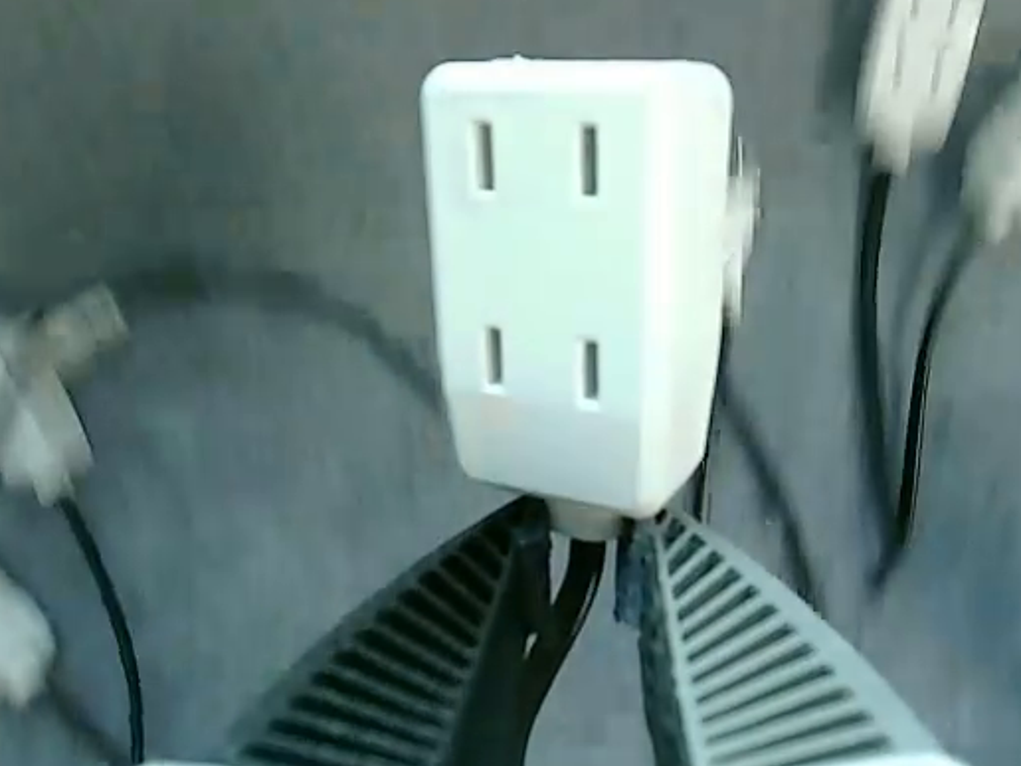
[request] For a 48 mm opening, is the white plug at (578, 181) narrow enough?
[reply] yes
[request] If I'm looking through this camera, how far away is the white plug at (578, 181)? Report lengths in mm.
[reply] 100
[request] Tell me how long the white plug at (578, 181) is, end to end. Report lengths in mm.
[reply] 62
